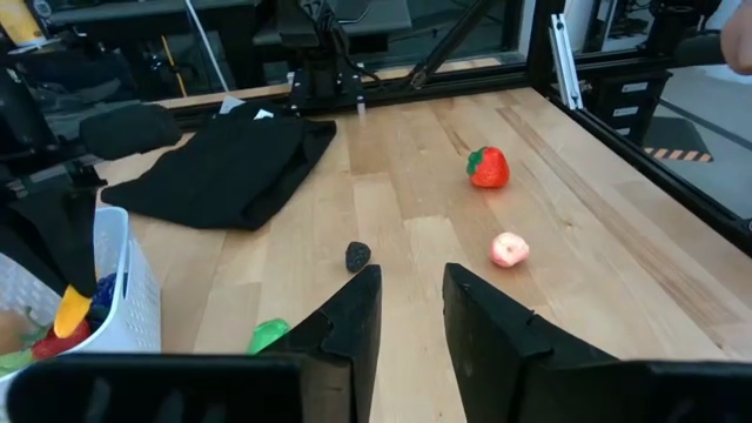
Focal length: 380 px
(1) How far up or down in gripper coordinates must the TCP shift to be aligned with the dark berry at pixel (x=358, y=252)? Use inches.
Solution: 3.6 in down
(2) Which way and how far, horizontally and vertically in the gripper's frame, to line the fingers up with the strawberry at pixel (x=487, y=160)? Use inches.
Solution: 4.1 in right; 1.1 in down
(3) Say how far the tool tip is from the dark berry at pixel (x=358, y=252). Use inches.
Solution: 9.3 in
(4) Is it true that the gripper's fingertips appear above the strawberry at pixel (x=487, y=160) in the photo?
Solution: no
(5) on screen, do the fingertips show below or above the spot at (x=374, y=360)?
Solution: above
